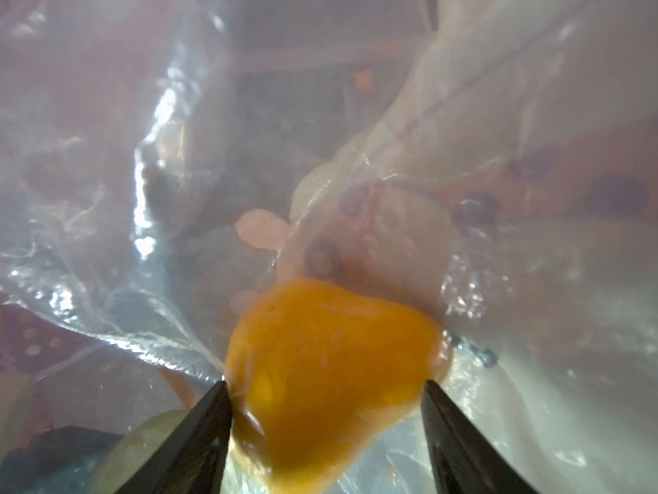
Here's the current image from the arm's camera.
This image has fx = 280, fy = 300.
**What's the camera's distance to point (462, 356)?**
11.7 cm

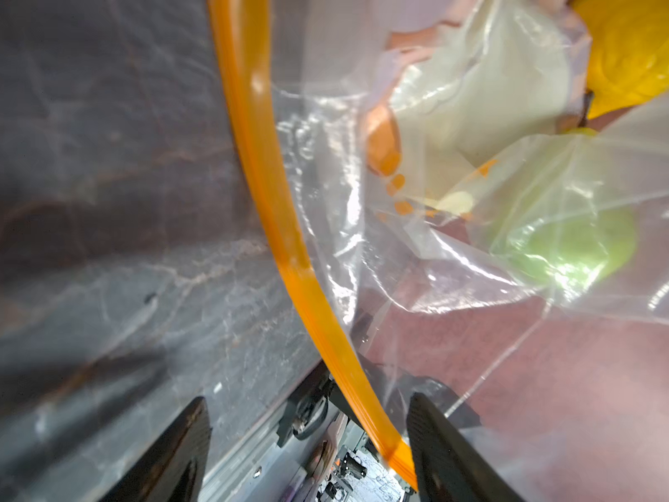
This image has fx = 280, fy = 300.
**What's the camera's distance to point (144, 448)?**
10.1 cm

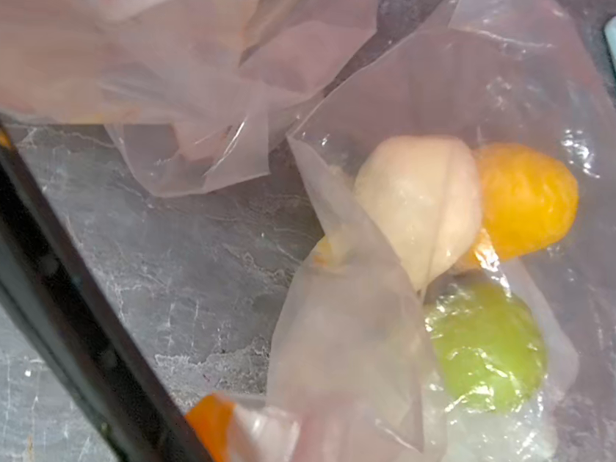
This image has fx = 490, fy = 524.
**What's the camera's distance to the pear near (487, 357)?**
31.3 cm

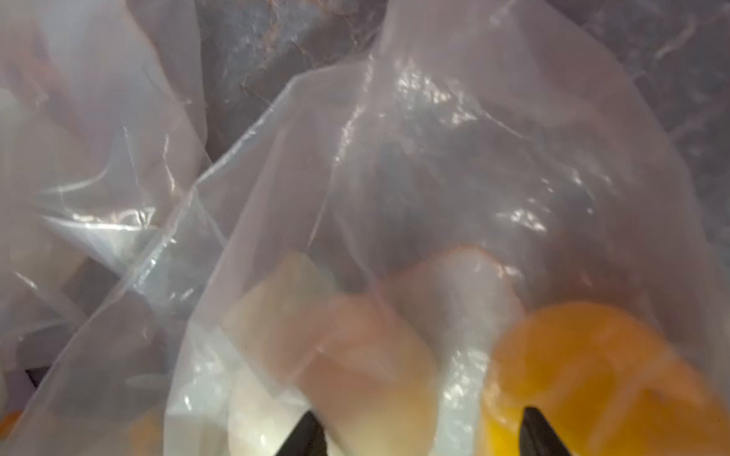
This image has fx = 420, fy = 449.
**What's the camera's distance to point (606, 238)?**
12.7 cm

